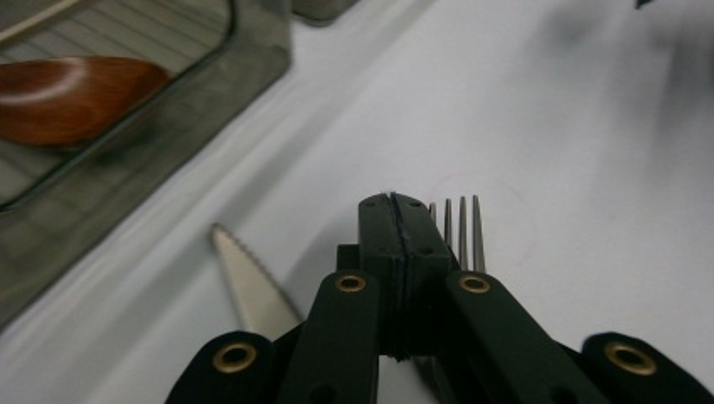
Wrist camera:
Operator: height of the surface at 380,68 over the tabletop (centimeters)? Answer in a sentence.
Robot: Measured up from the tabletop, the surface at 380,68 is at 0.0 centimeters.
